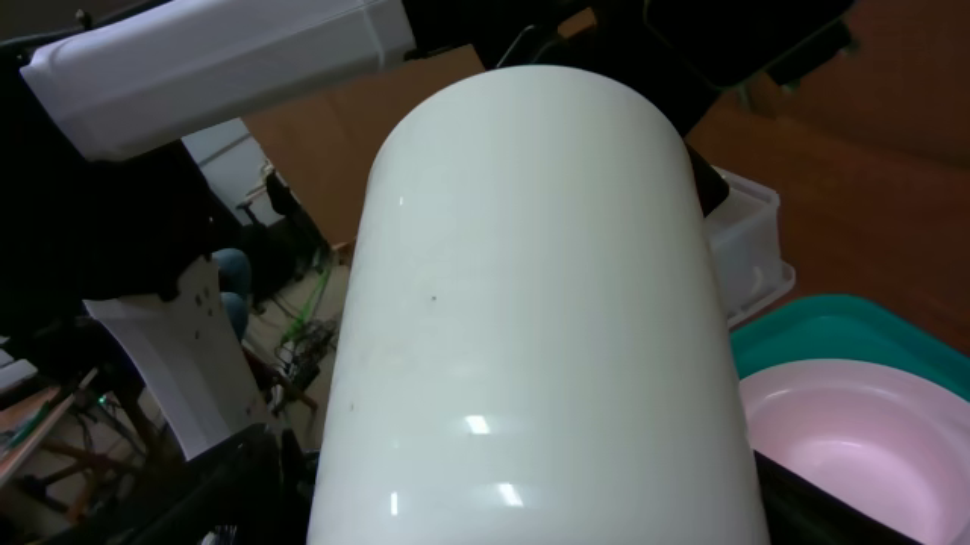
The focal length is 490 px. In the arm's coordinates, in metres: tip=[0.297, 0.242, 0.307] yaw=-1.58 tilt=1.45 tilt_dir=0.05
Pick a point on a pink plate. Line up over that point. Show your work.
Pink plate: at (854, 423)
Spot straight below the gripper: (479, 451)
Gap right in the image ≈ 0.164 m
Gap up in the image ≈ 0.187 m
Image right, in the arm's axes = (cos(yaw), sin(yaw)) = (cos(-1.58), sin(-1.58)) = (-0.009, -1.000)
Image up, in the arm's axes = (-sin(yaw), cos(yaw)) = (1.000, -0.009)
Move = gap right × image right + gap up × image up = 0.164 × (-0.009, -1.000) + 0.187 × (1.000, -0.009) = (0.186, -0.166) m
Goal = tip + move = (0.297, 0.242) + (0.186, -0.166) = (0.483, 0.076) m
Distance to move = √(0.186² + (-0.166)²) = 0.249 m
Already lined up (within 0.02 m)? 0.249 ≥ 0.02, so no
